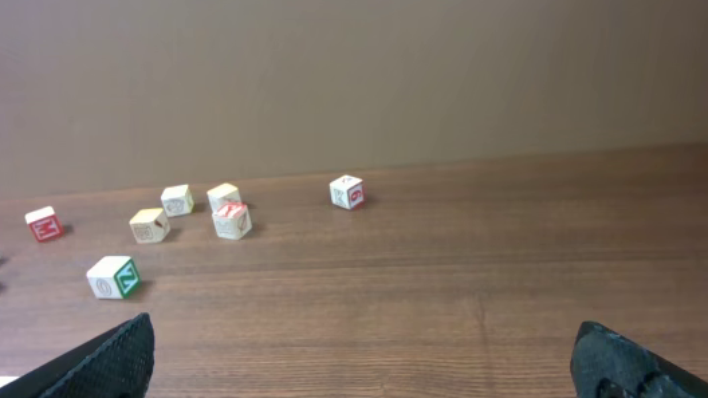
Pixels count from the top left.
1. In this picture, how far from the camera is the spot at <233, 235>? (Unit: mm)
501 mm.
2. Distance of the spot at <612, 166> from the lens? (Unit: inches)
21.8 in.
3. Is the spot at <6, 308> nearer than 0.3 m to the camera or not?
No.
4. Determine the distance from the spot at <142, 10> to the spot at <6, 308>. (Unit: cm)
38.0 cm.
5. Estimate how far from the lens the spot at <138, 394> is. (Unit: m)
0.092 m.
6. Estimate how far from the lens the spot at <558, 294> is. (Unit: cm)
36.1 cm.
